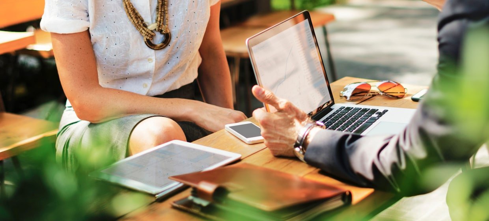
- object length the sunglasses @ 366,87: 15.3cm.
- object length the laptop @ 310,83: 35.0cm.
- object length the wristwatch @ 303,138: 6.8cm.
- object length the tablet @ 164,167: 26.4cm.
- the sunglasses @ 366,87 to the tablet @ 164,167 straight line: 60.1cm.
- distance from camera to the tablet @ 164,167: 135.5cm.
